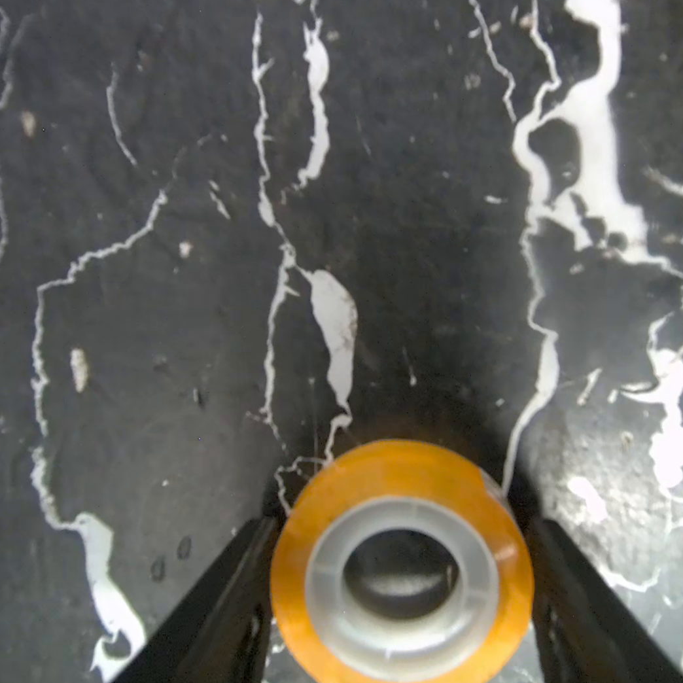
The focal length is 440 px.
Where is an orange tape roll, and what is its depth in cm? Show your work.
Position in the image: (394, 486)
Opposite edges: (271, 568), (531, 568)
Apparent span = 531 - 271 = 260 px
Actual span ≈ 4.8 cm
Depth = focal length * actual span / apparent span = 440 * 4.8 / 260 = 8.1 cm
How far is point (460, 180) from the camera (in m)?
0.077
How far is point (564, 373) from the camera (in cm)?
8.3
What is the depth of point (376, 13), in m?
0.073
